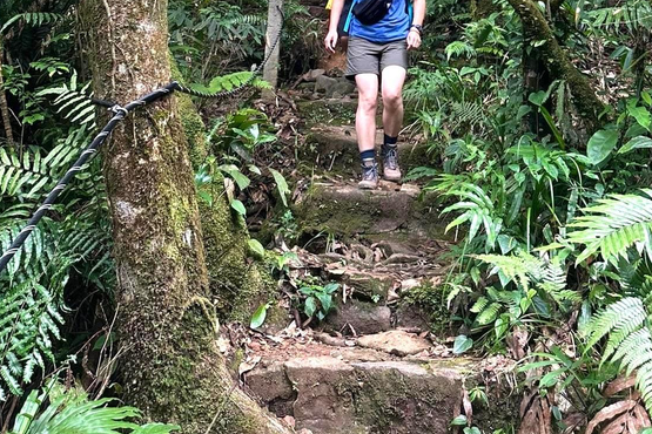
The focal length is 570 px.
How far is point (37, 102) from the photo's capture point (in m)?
3.60

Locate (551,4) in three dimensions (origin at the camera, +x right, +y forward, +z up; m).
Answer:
(1.37, 3.42, 1.29)

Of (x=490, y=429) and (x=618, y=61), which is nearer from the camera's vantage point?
(x=490, y=429)

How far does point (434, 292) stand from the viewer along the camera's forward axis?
10.9 feet

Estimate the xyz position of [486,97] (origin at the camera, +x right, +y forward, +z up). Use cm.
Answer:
(127, 445, 94)

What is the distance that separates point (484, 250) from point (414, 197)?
1.11 m

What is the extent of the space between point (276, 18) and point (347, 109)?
1.13 m

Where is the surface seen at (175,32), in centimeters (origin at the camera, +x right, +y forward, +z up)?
(-142, 543, 175)

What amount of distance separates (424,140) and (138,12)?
9.48 feet

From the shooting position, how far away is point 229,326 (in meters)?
3.17

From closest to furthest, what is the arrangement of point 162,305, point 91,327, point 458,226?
point 162,305 < point 91,327 < point 458,226

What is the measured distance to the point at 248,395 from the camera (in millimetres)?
2779

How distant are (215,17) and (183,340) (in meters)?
4.05

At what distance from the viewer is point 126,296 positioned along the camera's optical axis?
2449 millimetres

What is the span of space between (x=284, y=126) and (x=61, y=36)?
2.09 metres

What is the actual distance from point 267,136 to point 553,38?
1986 millimetres

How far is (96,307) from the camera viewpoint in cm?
298

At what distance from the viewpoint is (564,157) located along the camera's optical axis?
3.10 metres

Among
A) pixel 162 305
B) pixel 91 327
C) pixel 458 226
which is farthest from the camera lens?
pixel 458 226

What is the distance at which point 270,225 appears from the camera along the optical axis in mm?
4024

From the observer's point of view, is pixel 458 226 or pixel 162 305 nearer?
pixel 162 305

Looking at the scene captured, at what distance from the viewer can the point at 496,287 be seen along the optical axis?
303 centimetres
